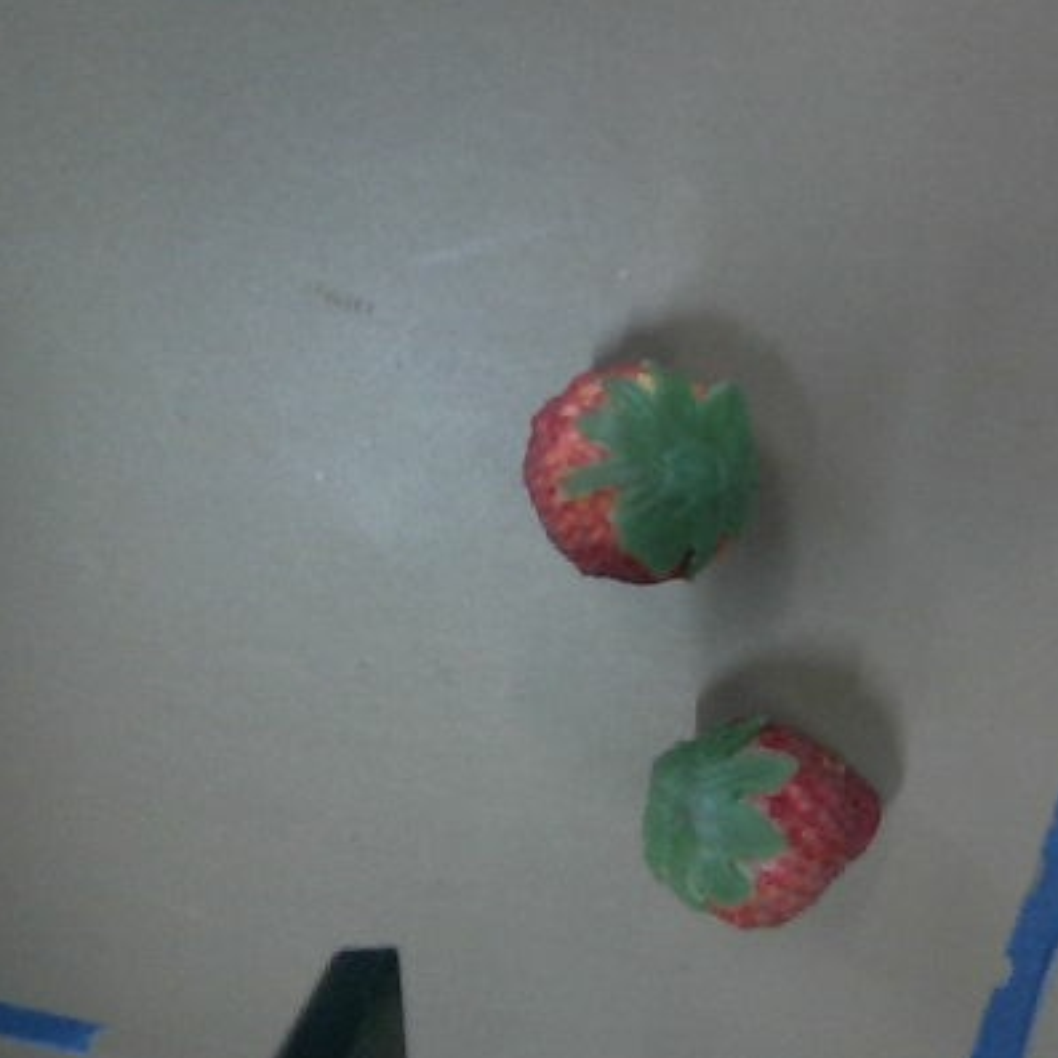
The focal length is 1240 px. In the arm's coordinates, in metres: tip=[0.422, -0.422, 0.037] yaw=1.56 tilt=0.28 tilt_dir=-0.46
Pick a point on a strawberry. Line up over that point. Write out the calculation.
Strawberry: at (760, 814)
Where the gripper would land: (780, 878)
Offset right in the image ≈ -0.003 m
Offset up in the image ≈ 0.008 m
Image right, in the arm's axes = (cos(yaw), sin(yaw)) = (cos(1.56), sin(1.56)) = (0.011, 1.000)
Image up, in the arm's axes = (-sin(yaw), cos(yaw)) = (-1.000, 0.011)
Move = offset right · image right + offset up · image up = -0.003 · (0.011, 1.000) + 0.008 · (-1.000, 0.011) = (-0.008, -0.003) m
Target = tip + move = (0.422, -0.422) + (-0.008, -0.003) = (0.414, -0.425) m
Length of the move = √((-0.008)² + (-0.003)²) = 0.009 m
Lined up already (within 0.02 m)? 0.009 < 0.02, so yes
